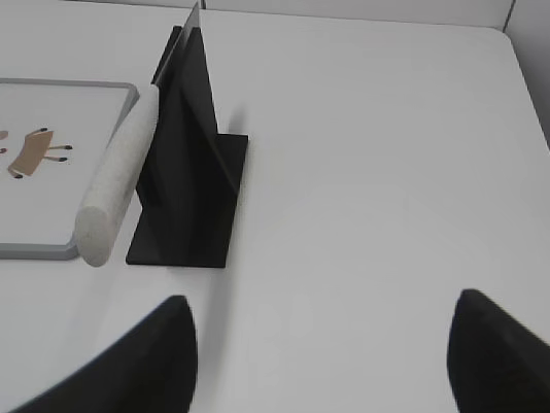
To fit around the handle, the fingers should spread 2.1 centimetres.
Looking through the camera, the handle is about 26.3 centimetres away.
